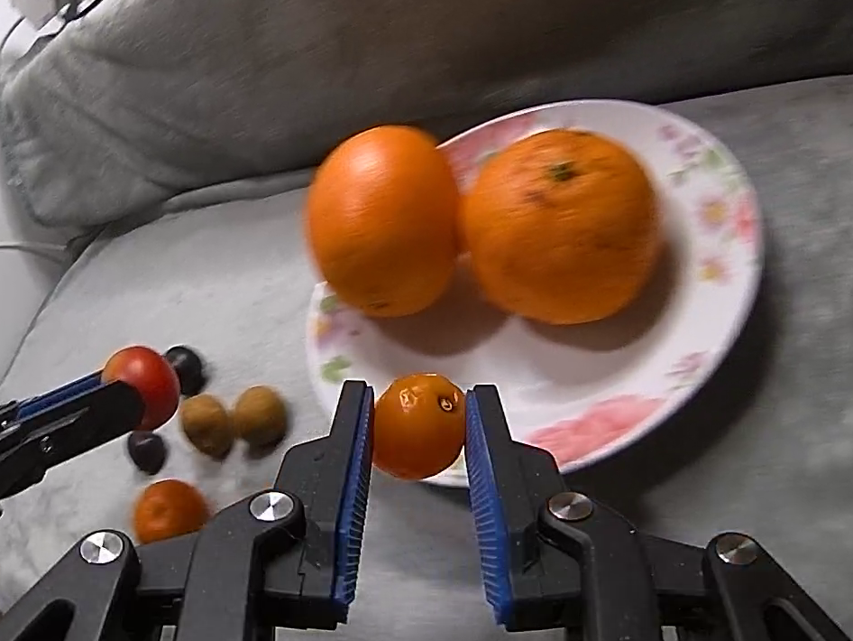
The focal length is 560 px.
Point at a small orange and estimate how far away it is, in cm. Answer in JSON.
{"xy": [420, 413], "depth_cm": 12.5}
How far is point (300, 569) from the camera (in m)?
0.071
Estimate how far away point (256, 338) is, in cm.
29.6
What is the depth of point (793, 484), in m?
0.126
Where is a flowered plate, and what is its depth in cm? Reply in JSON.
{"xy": [581, 392], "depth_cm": 18.2}
